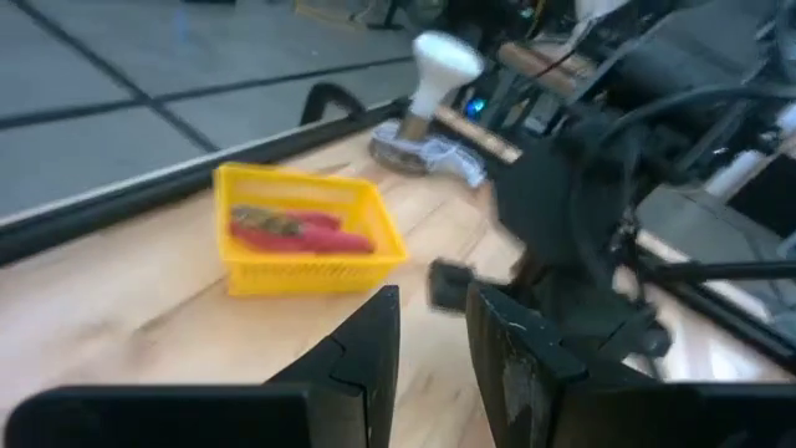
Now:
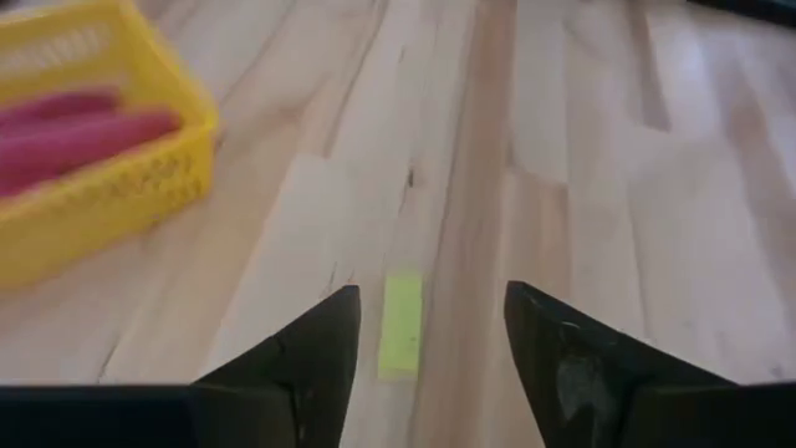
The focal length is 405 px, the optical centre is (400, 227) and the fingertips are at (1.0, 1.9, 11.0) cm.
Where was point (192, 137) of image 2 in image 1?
[389, 260]
